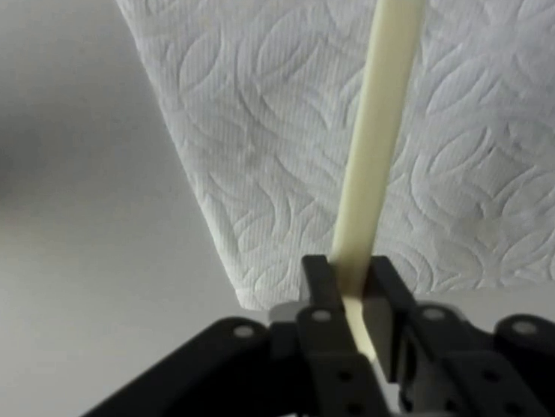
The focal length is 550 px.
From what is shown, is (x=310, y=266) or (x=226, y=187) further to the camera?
(x=226, y=187)

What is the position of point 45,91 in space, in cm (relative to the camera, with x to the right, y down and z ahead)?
(-8.2, -4.1, 19.1)

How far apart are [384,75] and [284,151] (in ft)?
0.23

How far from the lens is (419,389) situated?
124 millimetres

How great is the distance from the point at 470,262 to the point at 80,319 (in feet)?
0.62

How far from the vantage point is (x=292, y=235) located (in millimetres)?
227

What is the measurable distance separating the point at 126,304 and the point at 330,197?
121mm

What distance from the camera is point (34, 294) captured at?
26.6cm

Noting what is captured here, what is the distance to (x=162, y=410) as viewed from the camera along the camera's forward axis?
0.09 metres

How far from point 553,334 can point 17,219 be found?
0.21 m

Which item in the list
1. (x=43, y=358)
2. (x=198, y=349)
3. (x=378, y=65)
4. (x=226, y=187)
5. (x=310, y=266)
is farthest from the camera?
(x=43, y=358)

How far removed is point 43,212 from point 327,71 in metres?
0.13

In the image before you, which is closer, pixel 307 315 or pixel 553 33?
pixel 307 315

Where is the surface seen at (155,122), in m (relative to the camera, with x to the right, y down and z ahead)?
(-0.044, -0.031, 0.197)

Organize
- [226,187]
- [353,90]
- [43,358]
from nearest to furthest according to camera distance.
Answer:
[353,90], [226,187], [43,358]

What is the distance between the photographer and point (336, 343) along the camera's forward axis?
117mm

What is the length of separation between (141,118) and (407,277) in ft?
0.42

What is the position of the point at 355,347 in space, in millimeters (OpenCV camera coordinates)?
(16, 29, 115)

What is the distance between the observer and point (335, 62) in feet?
0.58

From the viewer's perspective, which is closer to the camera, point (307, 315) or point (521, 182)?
point (307, 315)

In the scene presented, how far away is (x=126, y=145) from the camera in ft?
0.67

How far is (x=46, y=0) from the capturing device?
17.0 cm

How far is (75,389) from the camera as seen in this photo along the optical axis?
32.4 cm
